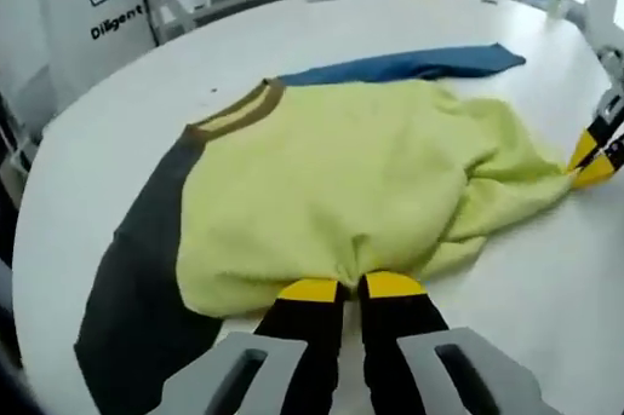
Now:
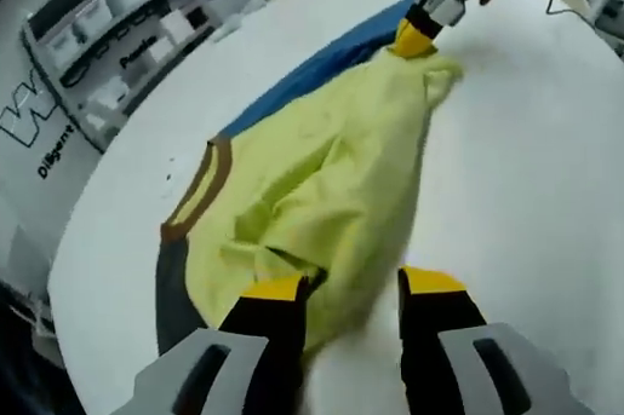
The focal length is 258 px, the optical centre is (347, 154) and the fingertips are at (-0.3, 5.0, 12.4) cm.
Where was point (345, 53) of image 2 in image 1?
[416, 66]
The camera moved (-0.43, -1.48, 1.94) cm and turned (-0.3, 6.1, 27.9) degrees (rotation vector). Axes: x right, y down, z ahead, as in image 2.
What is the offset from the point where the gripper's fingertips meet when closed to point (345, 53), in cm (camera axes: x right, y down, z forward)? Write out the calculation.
In image 1: (416, 66)
Lens distortion: small
Without the rotation = (416, 66) rotated by (0.3, -6.1, -27.9) degrees = (340, 50)
Disparity in x = 340 - 345 = -5 px, too small to triangulate
Depth ~ 30.6 cm
Right of the camera ~ -0.3 cm
Down from the camera ~ -12.6 cm
From the fingertips = (right, down, depth) - fingertips = (-0.3, -12.6, 30.6) - (-0.3, 5.0, 12.4) = (0.0, -17.6, 18.2) cm
Between the fingers? no
